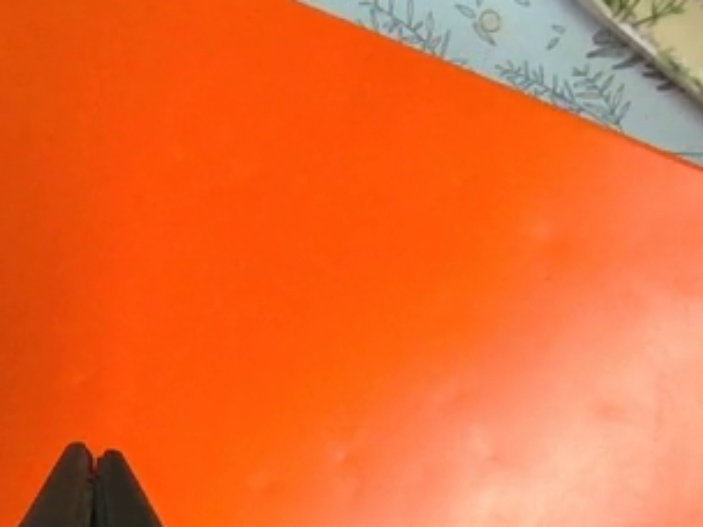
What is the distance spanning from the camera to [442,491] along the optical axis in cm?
23.3

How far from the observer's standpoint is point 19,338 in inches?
8.68

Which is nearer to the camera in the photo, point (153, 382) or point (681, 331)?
point (153, 382)

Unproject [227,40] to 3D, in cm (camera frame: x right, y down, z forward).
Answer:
(-2.9, -5.1, 23.3)

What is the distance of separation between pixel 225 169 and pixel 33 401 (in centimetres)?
7.0

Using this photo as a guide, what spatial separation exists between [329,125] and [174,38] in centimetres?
4.1

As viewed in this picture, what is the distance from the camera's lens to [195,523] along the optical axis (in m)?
0.222

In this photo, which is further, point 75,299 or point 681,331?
point 681,331

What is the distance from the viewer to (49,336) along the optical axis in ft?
0.727

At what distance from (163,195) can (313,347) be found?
4.9cm

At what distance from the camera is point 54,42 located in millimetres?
228

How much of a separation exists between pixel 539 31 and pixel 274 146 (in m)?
0.171

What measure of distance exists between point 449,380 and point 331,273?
36 mm

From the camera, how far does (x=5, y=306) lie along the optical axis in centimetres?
22.0

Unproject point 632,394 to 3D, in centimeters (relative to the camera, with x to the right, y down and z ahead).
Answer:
(6.1, 3.0, 24.2)

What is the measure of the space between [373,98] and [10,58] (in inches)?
3.33

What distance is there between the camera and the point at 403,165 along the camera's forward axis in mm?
236

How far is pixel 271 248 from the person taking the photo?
0.231 m

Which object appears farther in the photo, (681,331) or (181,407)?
(681,331)

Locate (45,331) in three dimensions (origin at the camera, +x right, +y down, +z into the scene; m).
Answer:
(-0.070, 0.015, 0.221)

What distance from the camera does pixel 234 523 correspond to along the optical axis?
0.735 feet
